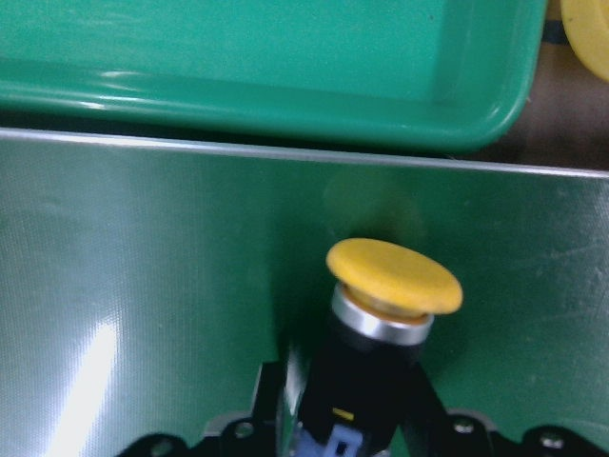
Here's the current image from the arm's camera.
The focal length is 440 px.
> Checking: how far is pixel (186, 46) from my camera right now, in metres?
0.192 m
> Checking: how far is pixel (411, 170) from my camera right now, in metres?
0.137 m
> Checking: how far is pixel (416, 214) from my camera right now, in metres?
0.141 m
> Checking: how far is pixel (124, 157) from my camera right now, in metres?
0.136 m
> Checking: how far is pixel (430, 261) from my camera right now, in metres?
0.136 m
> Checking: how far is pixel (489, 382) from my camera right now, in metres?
0.157 m
